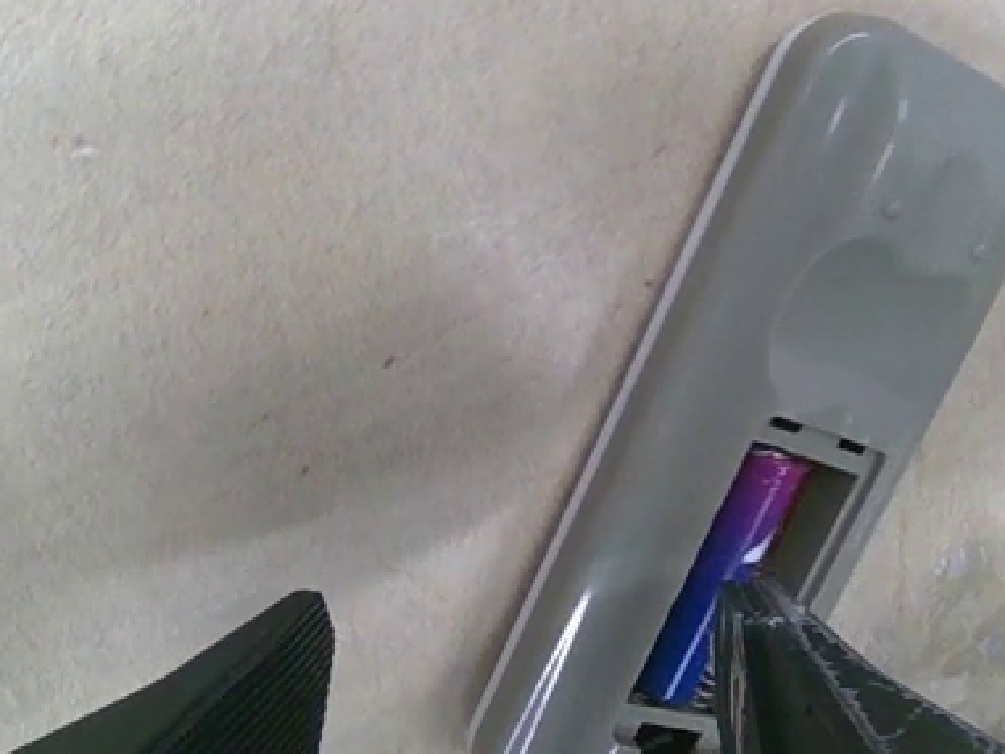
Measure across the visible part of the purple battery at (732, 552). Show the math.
Physical size ≈ 4.4 cm
Edge pixels: (658, 702), (783, 452)
Size in pixels = √((783 − 658)² + (702 − 452)²) = 280 px
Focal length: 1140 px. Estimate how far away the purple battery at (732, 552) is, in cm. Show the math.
Distance = focal length × physical size / size in pixels = 1140 × 4.4 / 280 = 17.9 cm
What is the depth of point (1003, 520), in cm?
21.7
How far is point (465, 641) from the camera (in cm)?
18.2
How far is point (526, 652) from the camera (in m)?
0.168
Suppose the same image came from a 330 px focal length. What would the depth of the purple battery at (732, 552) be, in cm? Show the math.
Distance = focal length × physical size / size in pixels = 330 × 4.4 / 280 = 5.2 cm
